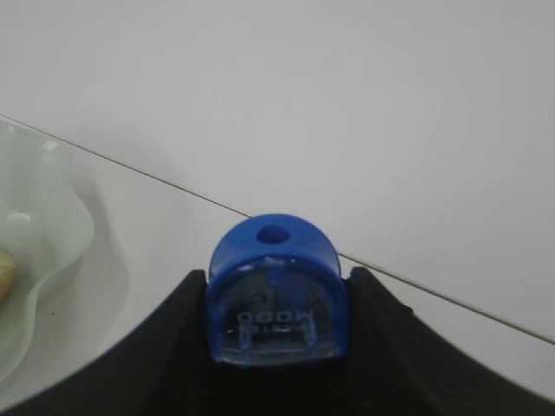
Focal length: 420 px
Question: Checking: how far is the spot at (178, 338) from my camera right now?
A: 8.4 cm B: 12.5 cm
Answer: A

Question: Checking: how far is the spot at (315, 76) from my camera right now?
A: 64.9 cm B: 41.2 cm
Answer: B

Question: Checking: how far is the spot at (353, 144) from my camera right now?
A: 35.6 cm B: 66.7 cm
Answer: A

Question: Checking: how far is the spot at (463, 234) from my camera right now?
A: 30.2 cm B: 8.3 cm C: 15.8 cm D: 57.7 cm
Answer: A

